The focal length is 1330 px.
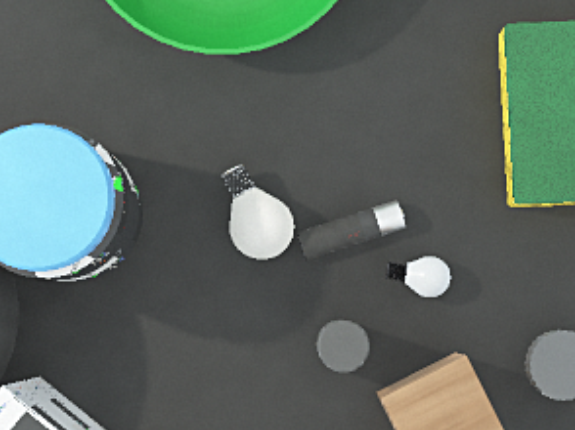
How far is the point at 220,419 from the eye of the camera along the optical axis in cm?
82.4

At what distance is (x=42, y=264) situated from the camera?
71.0 centimetres

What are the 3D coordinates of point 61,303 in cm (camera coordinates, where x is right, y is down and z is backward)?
(-13.9, 5.5, -83.0)

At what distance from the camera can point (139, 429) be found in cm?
82.4

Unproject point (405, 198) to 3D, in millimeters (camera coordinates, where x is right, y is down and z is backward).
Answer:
(74, -10, -833)

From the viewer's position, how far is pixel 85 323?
0.829 meters

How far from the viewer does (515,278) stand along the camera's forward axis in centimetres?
82.9

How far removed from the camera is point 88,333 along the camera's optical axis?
829 mm

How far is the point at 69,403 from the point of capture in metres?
0.817

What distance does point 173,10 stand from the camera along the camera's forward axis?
827 millimetres

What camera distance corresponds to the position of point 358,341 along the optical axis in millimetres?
766
